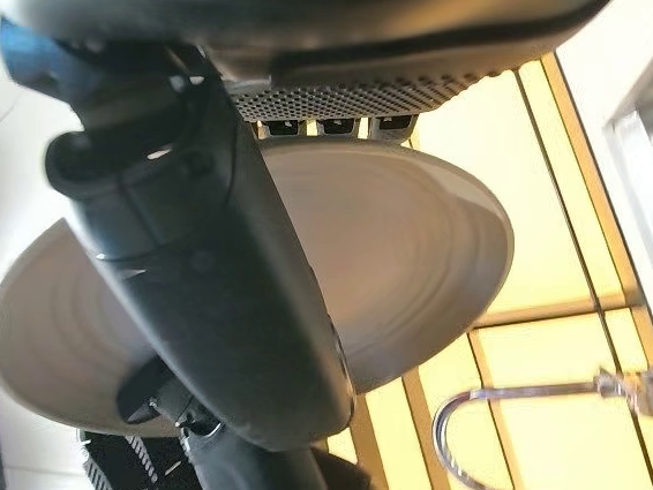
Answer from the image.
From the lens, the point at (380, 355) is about 24.4 centimeters away.
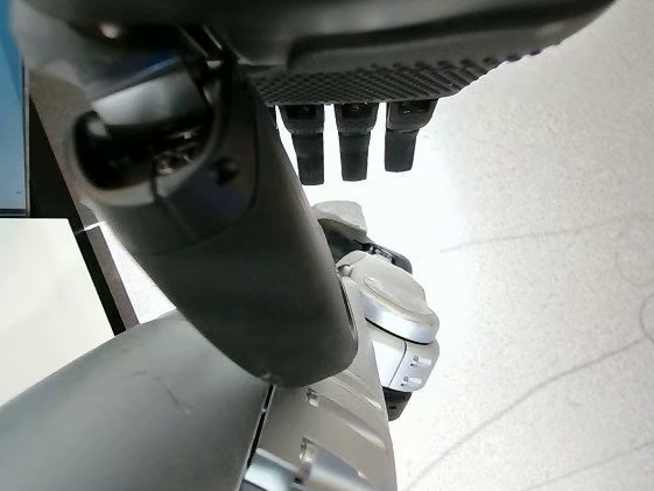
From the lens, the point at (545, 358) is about 65.3 centimeters away.
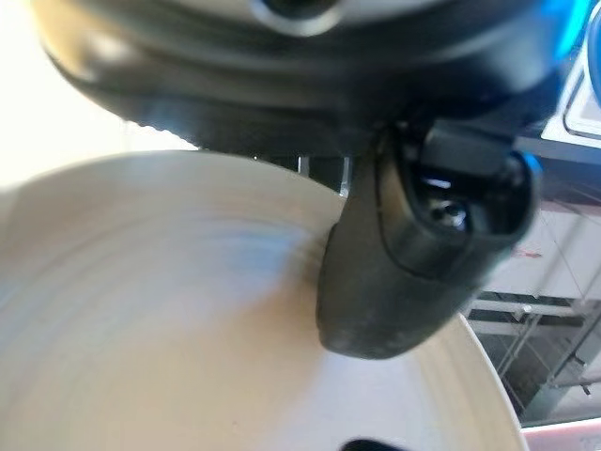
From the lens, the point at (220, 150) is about 6.9 centimeters away.
